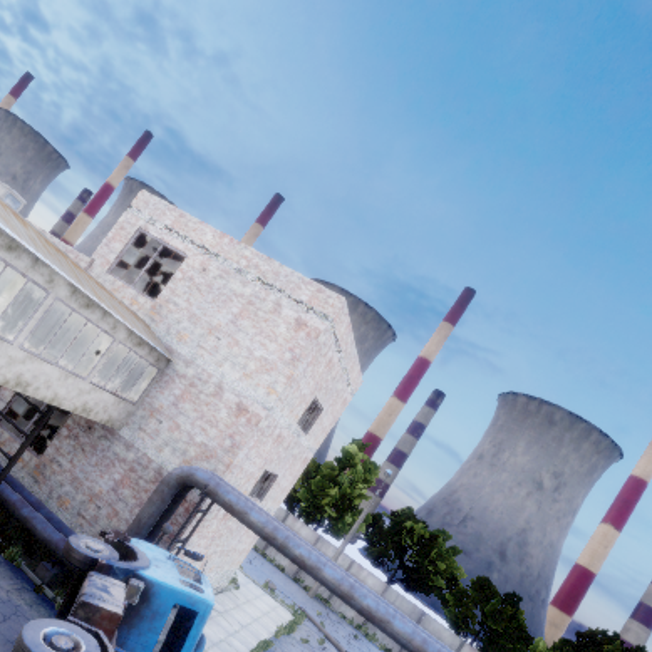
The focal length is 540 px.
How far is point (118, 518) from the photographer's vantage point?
16473 mm

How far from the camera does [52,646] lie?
7.16m

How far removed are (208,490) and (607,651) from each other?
2454 cm

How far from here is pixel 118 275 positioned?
21.8m

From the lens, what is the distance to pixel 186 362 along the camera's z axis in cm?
1824

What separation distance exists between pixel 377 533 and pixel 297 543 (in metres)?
37.3

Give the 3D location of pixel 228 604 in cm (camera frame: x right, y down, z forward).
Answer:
(-449, 1284, 2318)

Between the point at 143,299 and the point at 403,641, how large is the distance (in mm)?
13944

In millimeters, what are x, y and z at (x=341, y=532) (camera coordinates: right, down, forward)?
(1051, 16456, 41579)

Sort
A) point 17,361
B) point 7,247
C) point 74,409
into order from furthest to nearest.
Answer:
point 74,409 > point 17,361 > point 7,247

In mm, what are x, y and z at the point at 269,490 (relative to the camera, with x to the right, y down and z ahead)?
(-2557, 7249, 22741)

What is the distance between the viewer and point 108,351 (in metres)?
15.0

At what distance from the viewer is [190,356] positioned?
1830cm

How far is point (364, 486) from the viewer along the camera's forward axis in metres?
42.0

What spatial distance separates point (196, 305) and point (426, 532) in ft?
107

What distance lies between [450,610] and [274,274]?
3251 cm

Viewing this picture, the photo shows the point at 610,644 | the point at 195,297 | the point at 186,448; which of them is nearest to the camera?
the point at 186,448

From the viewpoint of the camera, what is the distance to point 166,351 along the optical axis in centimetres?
1830

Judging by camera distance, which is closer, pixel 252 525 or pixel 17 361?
pixel 17 361

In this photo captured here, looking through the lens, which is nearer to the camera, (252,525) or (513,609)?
(252,525)

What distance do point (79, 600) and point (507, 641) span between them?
3850 cm

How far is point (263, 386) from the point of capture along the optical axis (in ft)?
57.7

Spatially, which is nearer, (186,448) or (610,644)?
(186,448)
